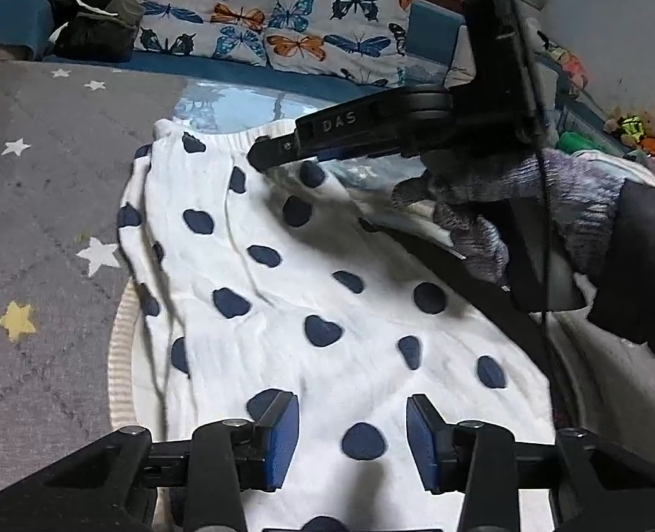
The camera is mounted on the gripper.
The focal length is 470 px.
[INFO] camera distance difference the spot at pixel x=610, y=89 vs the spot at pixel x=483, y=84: 1.74 m.
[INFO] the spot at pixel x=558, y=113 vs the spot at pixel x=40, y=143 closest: The spot at pixel x=40, y=143.
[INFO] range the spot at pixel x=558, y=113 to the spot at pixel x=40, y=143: 2.29 m.
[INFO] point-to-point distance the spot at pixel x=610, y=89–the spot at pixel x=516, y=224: 2.35 m.
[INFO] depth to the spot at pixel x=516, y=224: 0.24 m.
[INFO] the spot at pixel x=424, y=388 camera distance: 0.21 m.
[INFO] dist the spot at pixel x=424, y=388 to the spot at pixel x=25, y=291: 0.19 m.
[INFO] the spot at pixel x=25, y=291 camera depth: 0.19 m.
